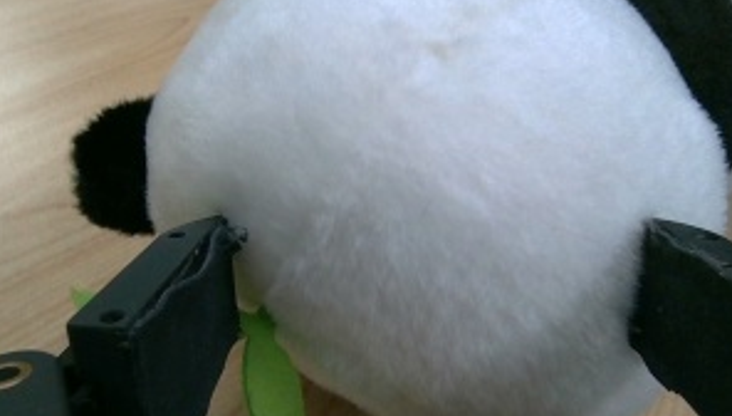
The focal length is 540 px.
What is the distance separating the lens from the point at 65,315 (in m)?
0.156

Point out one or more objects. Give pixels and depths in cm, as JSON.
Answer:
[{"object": "green felt leaf", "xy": [275, 390], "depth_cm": 9.5}]

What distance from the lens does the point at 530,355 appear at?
10.0cm

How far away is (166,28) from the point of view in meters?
0.258

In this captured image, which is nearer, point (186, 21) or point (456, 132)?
point (456, 132)

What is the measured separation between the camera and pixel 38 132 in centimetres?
19.9

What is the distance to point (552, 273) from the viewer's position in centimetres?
9.7

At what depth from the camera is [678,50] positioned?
4.80 inches

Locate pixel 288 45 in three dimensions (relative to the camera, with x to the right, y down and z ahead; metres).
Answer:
(-0.015, -0.032, 0.108)

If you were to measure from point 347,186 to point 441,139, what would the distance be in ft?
0.064

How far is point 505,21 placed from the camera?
0.107m

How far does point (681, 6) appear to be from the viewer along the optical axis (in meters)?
0.123

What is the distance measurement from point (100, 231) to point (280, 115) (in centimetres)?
10.4

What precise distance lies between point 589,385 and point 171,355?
0.227 ft

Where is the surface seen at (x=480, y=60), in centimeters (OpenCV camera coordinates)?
(2.2, -2.8, 10.4)

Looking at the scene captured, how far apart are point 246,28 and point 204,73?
1.3cm

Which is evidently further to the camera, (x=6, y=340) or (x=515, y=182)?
(x=6, y=340)
